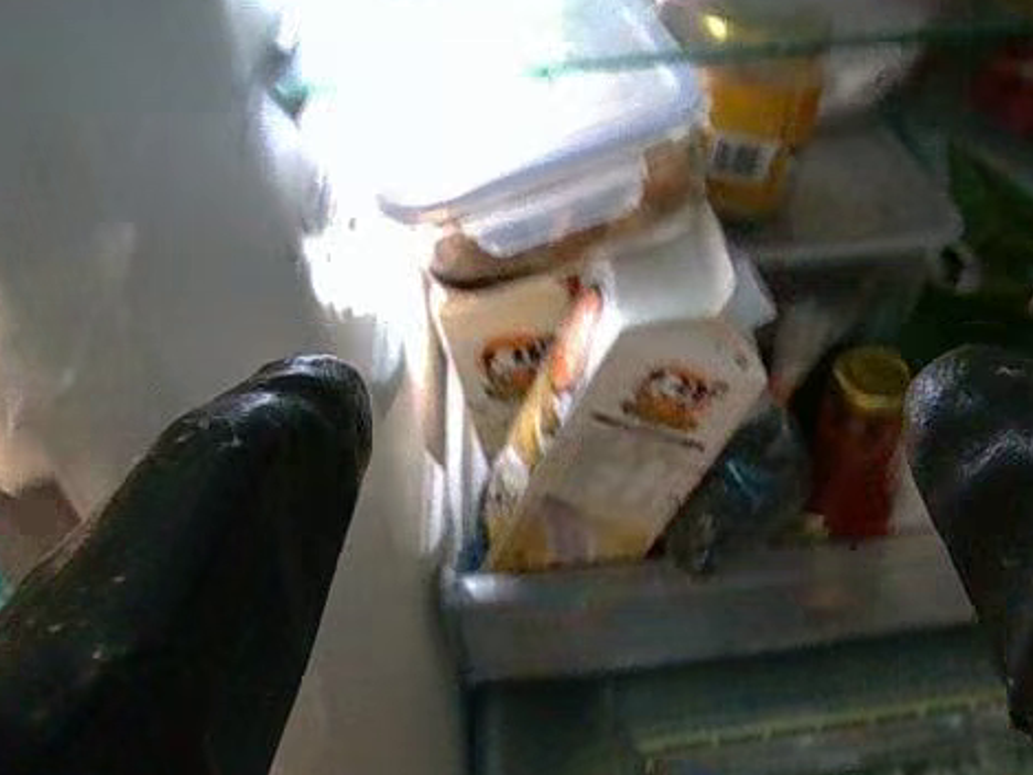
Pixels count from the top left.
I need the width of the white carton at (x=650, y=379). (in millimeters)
86 mm
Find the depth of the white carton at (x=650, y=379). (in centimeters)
35.4 cm
